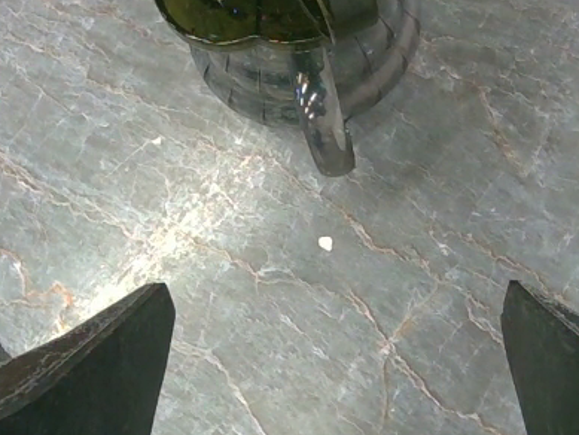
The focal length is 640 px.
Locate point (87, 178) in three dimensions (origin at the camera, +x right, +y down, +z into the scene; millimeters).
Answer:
(-100, -20, 330)

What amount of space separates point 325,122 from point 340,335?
0.11 m

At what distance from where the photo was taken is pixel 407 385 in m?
0.29

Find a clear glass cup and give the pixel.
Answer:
(319, 66)

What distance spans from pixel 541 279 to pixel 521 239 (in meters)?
0.02

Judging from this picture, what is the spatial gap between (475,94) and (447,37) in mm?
32

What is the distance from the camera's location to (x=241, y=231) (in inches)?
12.35

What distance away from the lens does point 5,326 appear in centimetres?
32.7

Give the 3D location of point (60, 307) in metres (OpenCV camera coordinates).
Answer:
(-0.111, 0.044, 0.324)

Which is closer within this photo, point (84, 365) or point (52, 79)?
point (84, 365)

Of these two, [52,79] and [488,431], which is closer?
[488,431]

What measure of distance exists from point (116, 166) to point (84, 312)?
73 mm

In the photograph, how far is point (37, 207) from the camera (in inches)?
13.08

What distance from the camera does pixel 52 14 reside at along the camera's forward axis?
13.57 inches

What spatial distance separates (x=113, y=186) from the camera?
0.33 meters

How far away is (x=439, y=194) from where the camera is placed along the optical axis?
300 mm

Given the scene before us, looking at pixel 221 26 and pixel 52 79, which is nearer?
pixel 221 26

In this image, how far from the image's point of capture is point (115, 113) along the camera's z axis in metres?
0.33
